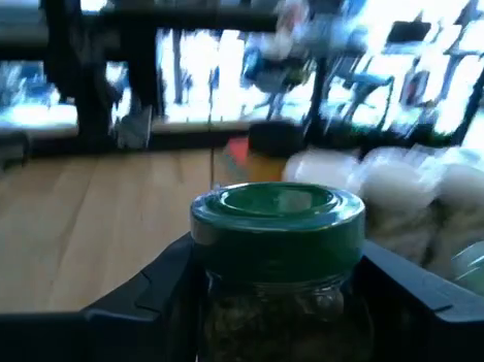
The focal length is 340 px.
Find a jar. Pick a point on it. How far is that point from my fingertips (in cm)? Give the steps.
Where the fingertips would meet: pixel (275, 244), depth: about 10.9 cm
Jar: pixel (279, 231), depth: about 7.0 cm
Ahead = object depth - fingertip depth = 7.0 - 10.9 = -3.9 cm
Right of the fingertips: about -0.3 cm
Down from the fingertips: about -0.9 cm
Straight-line distance = sqrt(ahead^2 + right^2 + down^2) = sqrt((-3.9)^2 + (-0.3)^2 + (-0.9)^2) = 4.0 cm
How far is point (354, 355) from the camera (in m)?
0.078
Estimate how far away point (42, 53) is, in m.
0.455
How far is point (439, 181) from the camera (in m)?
0.193
